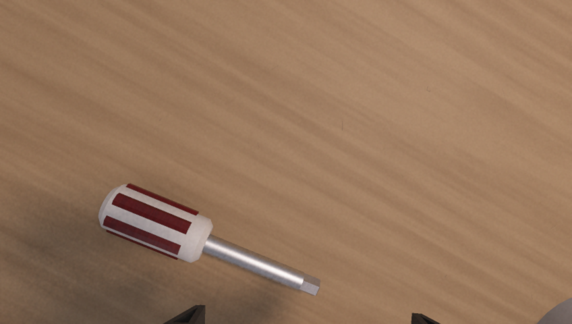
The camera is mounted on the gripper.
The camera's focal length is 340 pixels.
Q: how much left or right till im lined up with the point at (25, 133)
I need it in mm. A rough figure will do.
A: left 146
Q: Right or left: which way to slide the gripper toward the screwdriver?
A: left
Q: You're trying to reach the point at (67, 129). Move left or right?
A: left
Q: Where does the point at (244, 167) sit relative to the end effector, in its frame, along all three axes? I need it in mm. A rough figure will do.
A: left 29, up 38 and forward 88
